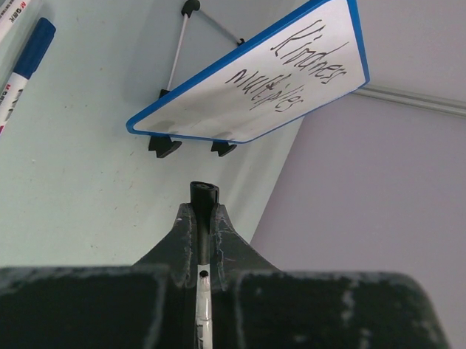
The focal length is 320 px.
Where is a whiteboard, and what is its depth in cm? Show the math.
Position in the image: (297, 66)
Opposite edges: (179, 137), (360, 28)
Size in the image = √((360 - 179)² + (137 - 28)²) = 211 px
Physical size ≈ 20.8 cm
Distance from the camera = focal length · physical size / size in the image = 320 · 20.8 / 211 = 31.5 cm
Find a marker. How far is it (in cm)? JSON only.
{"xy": [40, 38], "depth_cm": 21.4}
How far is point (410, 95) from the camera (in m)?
0.812
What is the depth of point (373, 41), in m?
0.702
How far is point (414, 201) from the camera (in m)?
0.772
